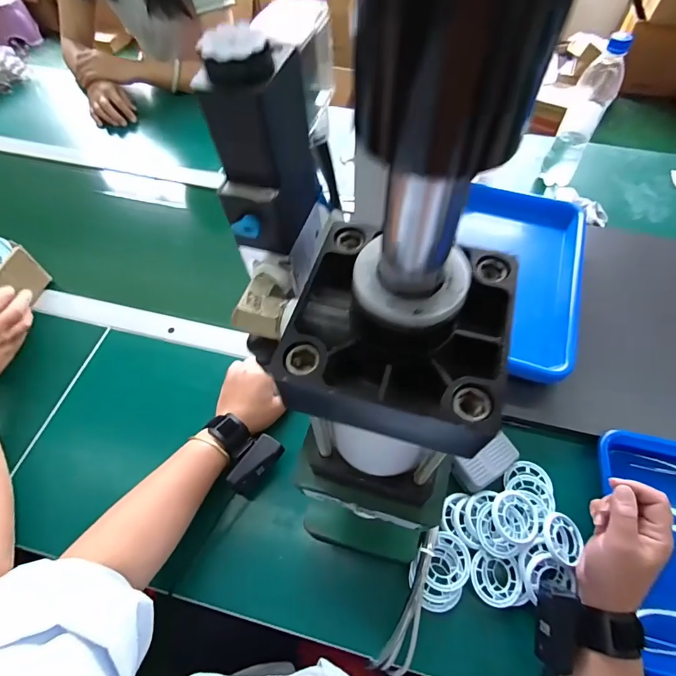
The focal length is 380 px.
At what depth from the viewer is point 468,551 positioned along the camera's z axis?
1.360ft

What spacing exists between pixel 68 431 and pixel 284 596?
1.266 feet

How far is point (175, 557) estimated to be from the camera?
1.362 ft

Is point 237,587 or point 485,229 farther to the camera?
point 485,229

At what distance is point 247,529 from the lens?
0.455 m

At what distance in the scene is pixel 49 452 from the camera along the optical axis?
537mm

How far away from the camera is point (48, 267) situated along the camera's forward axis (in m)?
1.411

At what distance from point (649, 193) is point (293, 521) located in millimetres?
853

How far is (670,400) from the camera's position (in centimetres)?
68.5

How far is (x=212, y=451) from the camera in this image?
0.439m

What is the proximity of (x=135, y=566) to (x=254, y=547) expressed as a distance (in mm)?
136

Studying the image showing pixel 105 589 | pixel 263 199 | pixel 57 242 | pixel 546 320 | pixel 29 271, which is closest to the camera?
pixel 263 199

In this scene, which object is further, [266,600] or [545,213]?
[545,213]

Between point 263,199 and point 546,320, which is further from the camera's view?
point 546,320

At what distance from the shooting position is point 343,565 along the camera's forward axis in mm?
433

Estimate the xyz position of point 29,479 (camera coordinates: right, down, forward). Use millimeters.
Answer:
(-408, 188, 515)

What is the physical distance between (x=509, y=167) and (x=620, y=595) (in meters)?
0.750

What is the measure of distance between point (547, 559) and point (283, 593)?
29.9 cm

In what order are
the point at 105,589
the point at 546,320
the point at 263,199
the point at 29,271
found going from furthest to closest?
the point at 29,271, the point at 546,320, the point at 105,589, the point at 263,199

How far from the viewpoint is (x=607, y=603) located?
13.08 inches

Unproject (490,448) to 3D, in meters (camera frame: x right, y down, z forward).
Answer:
(0.188, 0.136, 0.459)

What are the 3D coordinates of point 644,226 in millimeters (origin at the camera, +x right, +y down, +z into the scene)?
(579, -208, 715)

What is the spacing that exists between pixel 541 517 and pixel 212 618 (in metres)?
0.411
